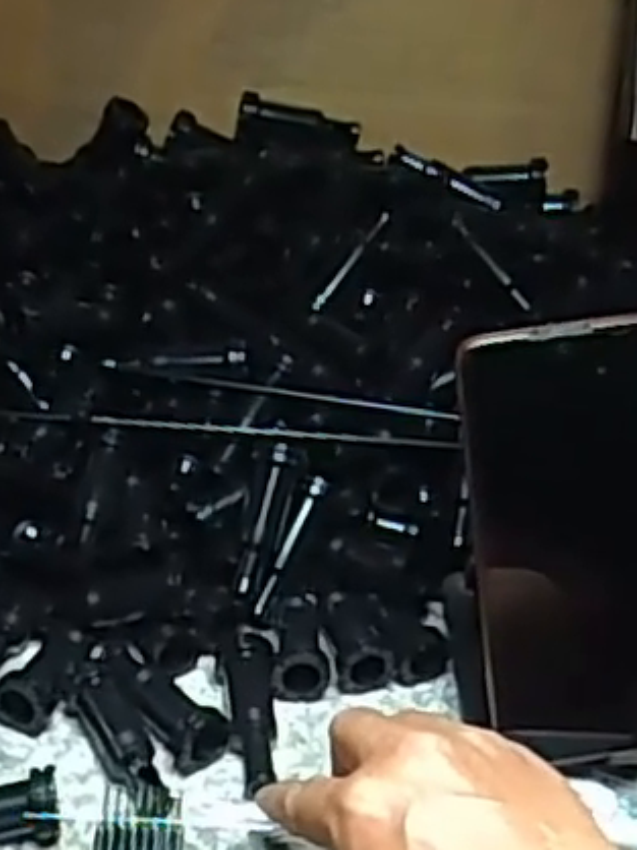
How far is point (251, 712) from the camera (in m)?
0.490
